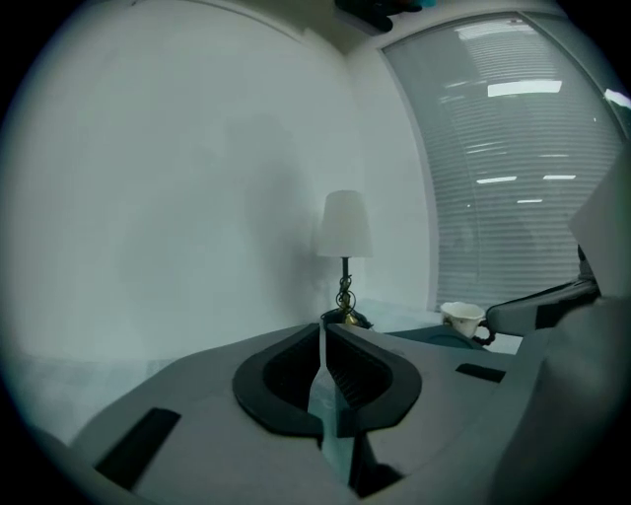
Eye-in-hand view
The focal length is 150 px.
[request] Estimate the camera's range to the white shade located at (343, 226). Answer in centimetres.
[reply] 35 centimetres
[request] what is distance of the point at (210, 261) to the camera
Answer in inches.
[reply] 10 inches
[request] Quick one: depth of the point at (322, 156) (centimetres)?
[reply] 48 centimetres
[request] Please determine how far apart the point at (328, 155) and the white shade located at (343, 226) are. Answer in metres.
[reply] 0.34 metres
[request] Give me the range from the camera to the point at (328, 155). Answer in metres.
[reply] 0.50 metres
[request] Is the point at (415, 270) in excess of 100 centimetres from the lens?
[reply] No
